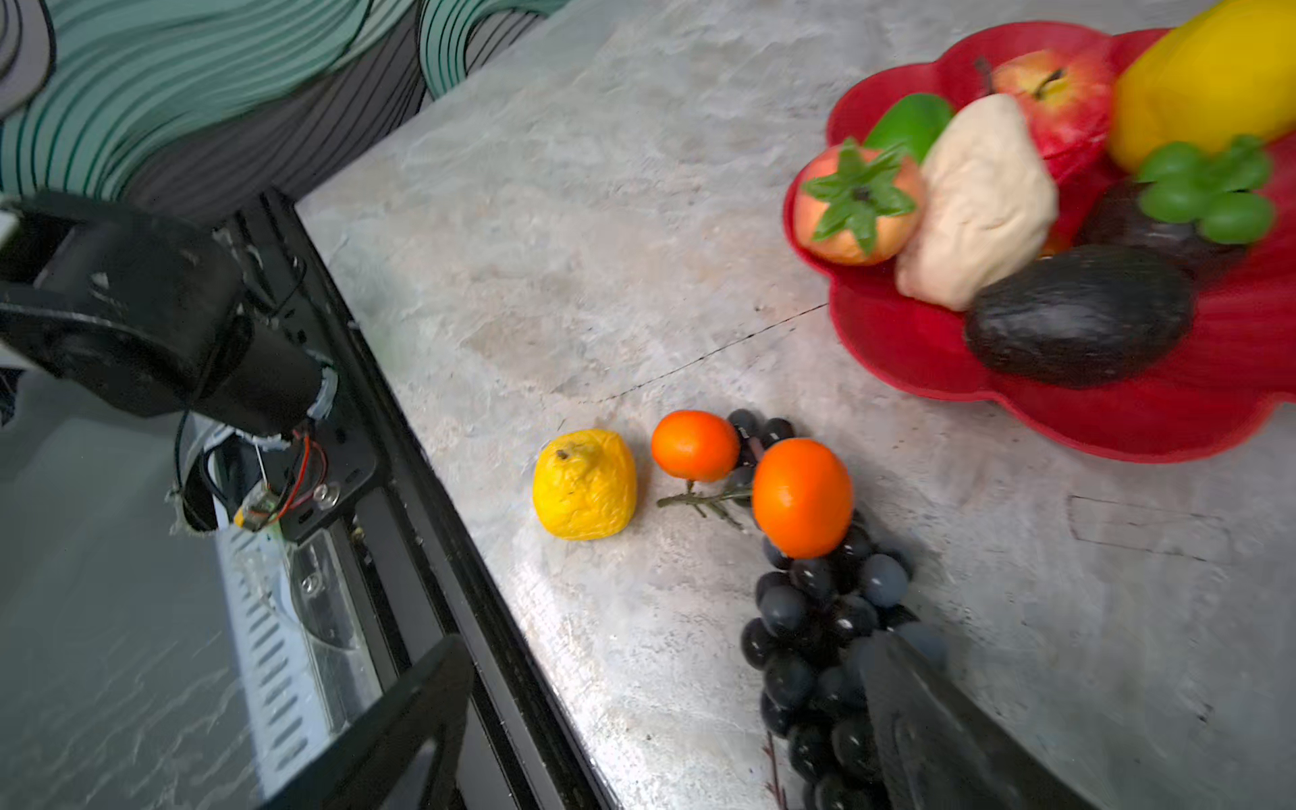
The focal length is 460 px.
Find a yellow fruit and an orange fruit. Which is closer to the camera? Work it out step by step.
Yellow fruit: pixel (582, 491), depth ≈ 21.3 cm
Orange fruit: pixel (803, 493), depth ≈ 16.4 cm
Compare the depths: 16.4 < 21.3
Closer: orange fruit
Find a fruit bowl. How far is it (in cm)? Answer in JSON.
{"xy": [1190, 409], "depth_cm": 17.7}
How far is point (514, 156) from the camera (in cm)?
41.9
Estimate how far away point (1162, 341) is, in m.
0.181
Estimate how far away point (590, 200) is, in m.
0.368
